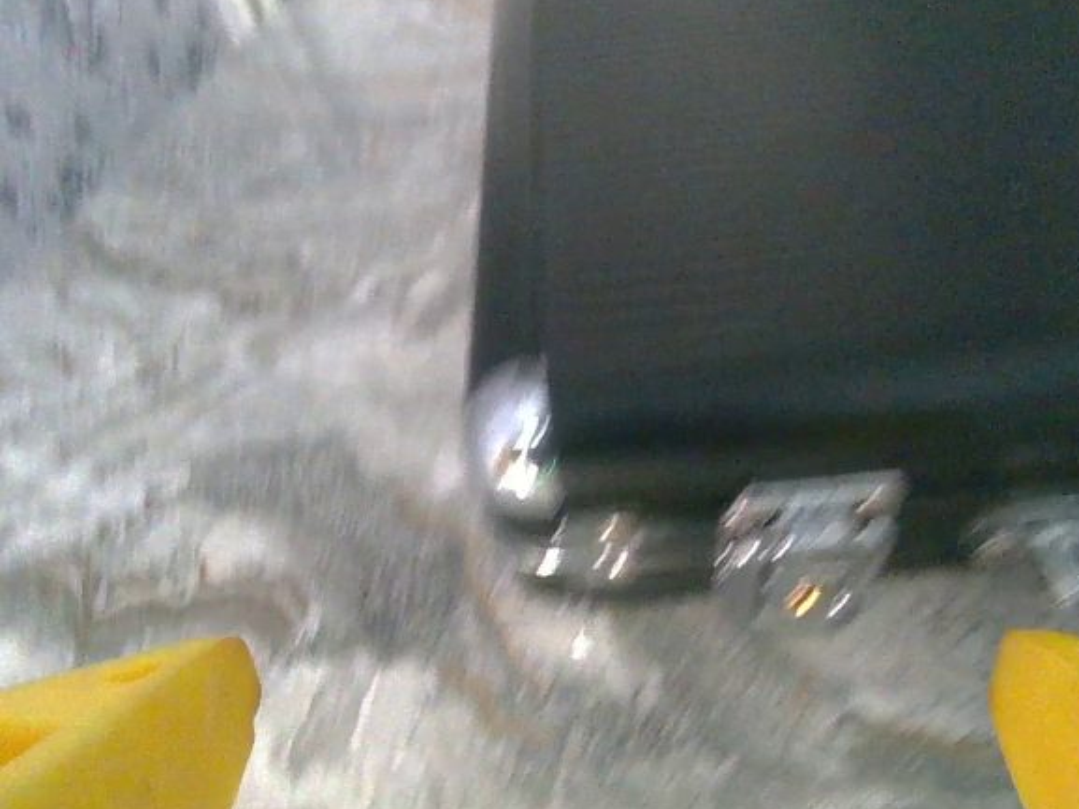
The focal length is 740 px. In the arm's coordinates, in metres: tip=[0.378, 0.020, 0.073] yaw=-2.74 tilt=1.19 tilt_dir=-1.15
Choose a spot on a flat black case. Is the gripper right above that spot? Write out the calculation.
Flat black case: pixel (842, 195)
Spot straight below the gripper: (639, 792)
Error right in the picture ≈ 0.042 m
Error up in the picture ≈ 0.079 m
Picture right, in the arm's axes = (cos(yaw), sin(yaw)) = (cos(-2.74), sin(-2.74)) = (-0.920, -0.391)
Picture up, in the arm's axes = (-sin(yaw), cos(yaw)) = (0.391, -0.920)
Move = error right × picture right + error up × picture up = 0.042 × (-0.920, -0.391) + 0.079 × (0.391, -0.920) = (-0.008, -0.089) m
New position = tip + move = (0.378, 0.020) + (-0.008, -0.089) = (0.370, -0.069) m
Length of the move = √((-0.008)² + (-0.089)²) = 0.089 m
Lined up (within 0.02 m)? 0.089 ≥ 0.02, so no
